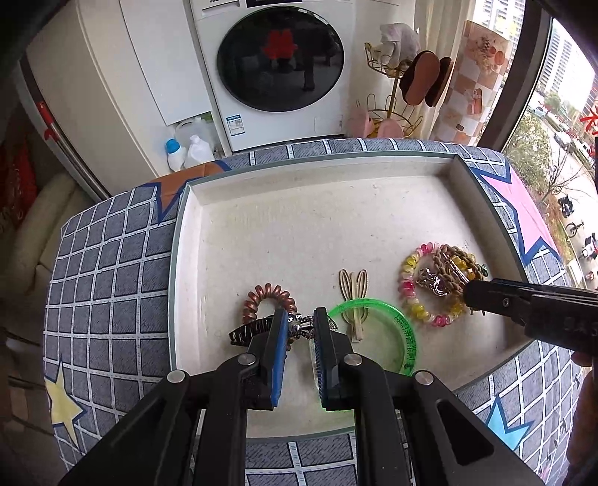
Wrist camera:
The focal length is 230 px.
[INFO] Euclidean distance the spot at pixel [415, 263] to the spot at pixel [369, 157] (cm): 10.8
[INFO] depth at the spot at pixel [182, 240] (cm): 17.3
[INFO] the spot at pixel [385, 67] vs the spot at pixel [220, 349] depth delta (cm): 48.0
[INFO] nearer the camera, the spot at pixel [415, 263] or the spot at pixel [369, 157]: spot at pixel [415, 263]
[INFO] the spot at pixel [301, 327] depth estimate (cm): 14.0
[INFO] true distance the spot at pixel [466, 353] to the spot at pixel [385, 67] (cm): 98.1
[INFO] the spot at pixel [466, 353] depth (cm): 14.1
